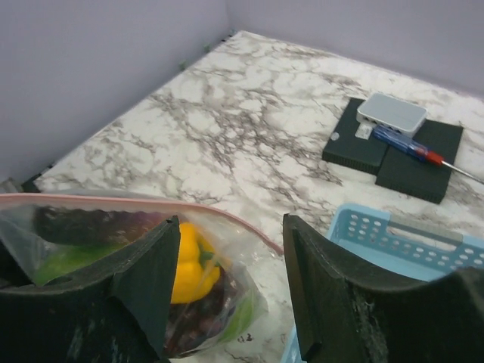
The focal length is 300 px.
gripper advance to level with the bag @ 54,234: 4.0 cm
the bag @ 54,234 left-right relation to gripper: left
lateral move to align with the pepper @ 197,275: left: 3.5 cm
